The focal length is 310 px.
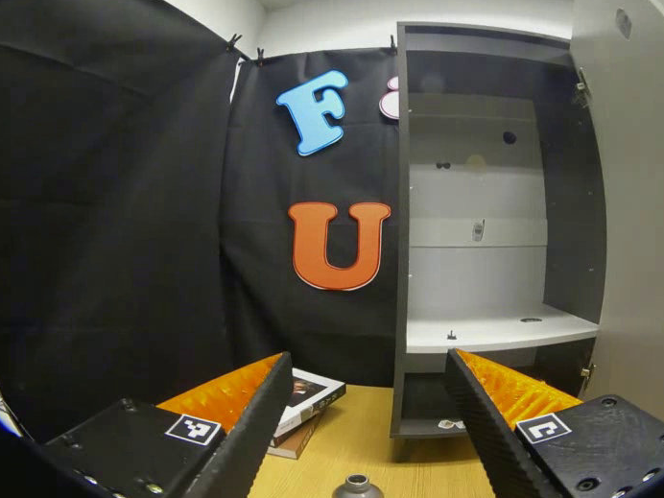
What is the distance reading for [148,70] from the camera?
65.3 cm

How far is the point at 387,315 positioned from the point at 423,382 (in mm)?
270

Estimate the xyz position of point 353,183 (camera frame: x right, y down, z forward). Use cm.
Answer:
(6.4, -22.7, 92.3)

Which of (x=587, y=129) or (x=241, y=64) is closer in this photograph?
(x=587, y=129)

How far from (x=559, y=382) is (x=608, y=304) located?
246 millimetres

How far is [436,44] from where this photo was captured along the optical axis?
1.374 feet

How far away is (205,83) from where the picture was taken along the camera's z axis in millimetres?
859

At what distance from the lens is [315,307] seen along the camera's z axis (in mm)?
917

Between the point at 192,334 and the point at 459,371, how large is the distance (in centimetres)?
91.9

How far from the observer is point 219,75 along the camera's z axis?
90.0 centimetres

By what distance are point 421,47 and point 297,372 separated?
878mm

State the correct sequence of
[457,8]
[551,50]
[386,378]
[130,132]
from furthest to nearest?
[457,8] > [386,378] > [130,132] > [551,50]

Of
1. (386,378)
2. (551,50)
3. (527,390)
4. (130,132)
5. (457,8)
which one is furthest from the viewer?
(457,8)

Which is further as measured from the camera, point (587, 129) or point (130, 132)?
point (130, 132)

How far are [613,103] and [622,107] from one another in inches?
1.07

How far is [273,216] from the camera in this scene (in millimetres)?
957

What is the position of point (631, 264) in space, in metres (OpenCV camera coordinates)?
(0.437, 0.042, 0.292)

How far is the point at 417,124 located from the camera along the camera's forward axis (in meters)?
0.686

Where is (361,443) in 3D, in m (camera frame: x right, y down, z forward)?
(0.043, 0.492, 0.552)

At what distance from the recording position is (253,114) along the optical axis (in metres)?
0.998

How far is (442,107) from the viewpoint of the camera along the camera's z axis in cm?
66.9

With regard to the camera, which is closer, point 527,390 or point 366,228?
point 527,390

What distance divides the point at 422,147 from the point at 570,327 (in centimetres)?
56.6
